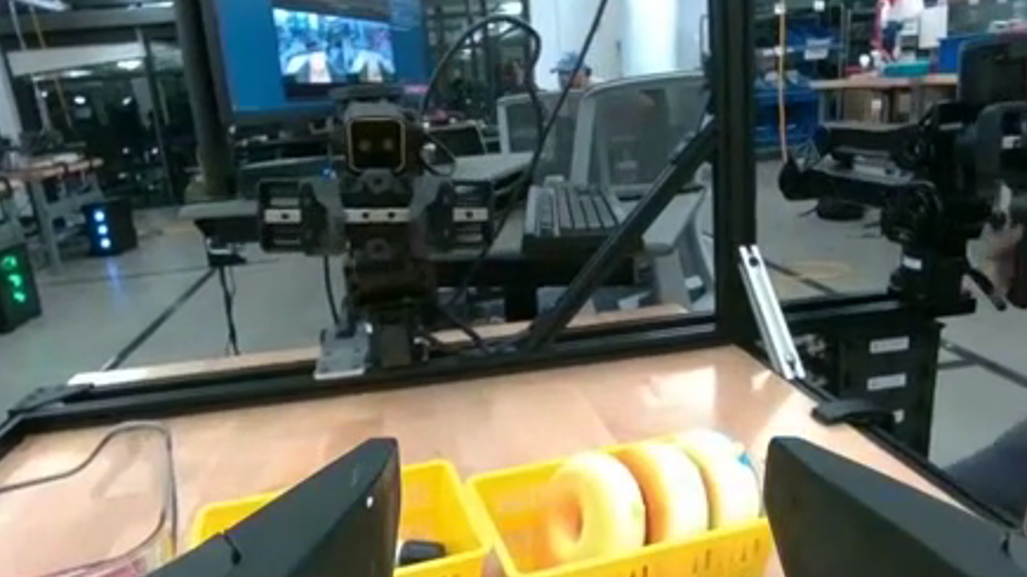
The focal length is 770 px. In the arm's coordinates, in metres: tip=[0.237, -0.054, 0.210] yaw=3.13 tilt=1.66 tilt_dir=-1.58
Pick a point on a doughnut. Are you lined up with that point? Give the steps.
Doughnut: pixel (594, 507)
Going straight down, the gripper lands: below the image
Offset right in the image ≈ 0.021 m
Offset up in the image ≈ 0.283 m
Image right, in the arm's axes = (cos(yaw), sin(yaw)) = (cos(3.13), sin(3.13)) = (-1.000, 0.012)
Image up, in the arm's axes = (-sin(yaw), cos(yaw)) = (-0.012, -1.000)
Move = offset right × image right + offset up × image up = 0.021 × (-1.000, 0.012) + 0.283 × (-0.012, -1.000) = (-0.024, -0.283) m
Goal = tip + move = (0.237, -0.054) + (-0.024, -0.283) = (0.213, -0.337) m
Length of the move = √((-0.024)² + (-0.283)²) = 0.284 m
Lined up (within 0.02 m)? 0.284 ≥ 0.02, so no
